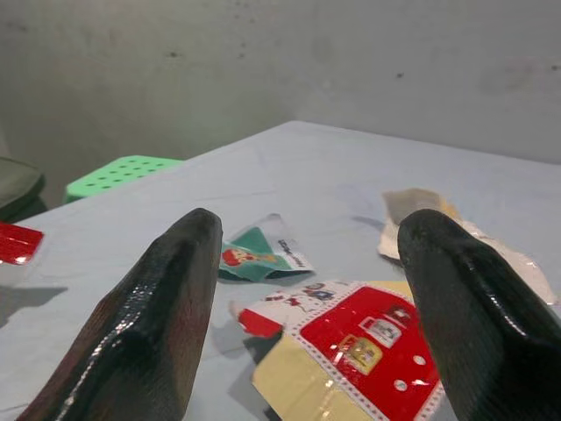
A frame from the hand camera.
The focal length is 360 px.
**How far from the camera would you say the surface at 255,304 is? Reply in plain English.**
About 0.234 meters from the camera.

**please estimate depth for the surface at 350,25
Reply in plain English.**
That's 0.804 meters.

**Could you work out the distance between the surface at 253,113 and the surface at 72,269? Reply in plain English.**
Roughly 0.668 meters.

**How far is the surface at 253,113 from me, looking through this camera? Reply in plain English.**
Maybe 0.881 meters.

**Next, the distance between the surface at 255,304 and the surface at 184,286. Reply in plain English.**
About 0.173 meters, straight-line.

**How far off is the surface at 350,25 from the surface at 510,239? Reply in plain English.**
Approximately 0.624 meters.

**What's the camera's distance to the surface at 308,193? Reply in plain English.**
Somewhere near 0.451 meters.

**I'm trying to tell which is farther from the camera, the surface at 510,239 or the surface at 72,269. Reply in plain English.**
The surface at 510,239, it's more distant.

